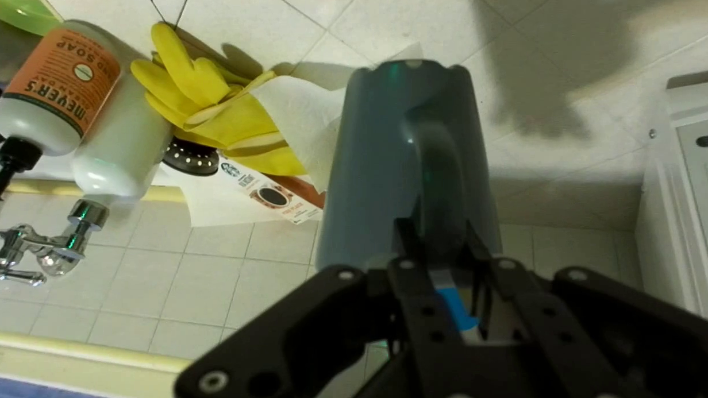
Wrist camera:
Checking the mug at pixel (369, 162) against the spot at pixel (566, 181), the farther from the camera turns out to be the spot at pixel (566, 181).
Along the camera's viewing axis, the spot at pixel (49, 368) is 70.9 cm out.
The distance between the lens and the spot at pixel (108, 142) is 42.1 cm.
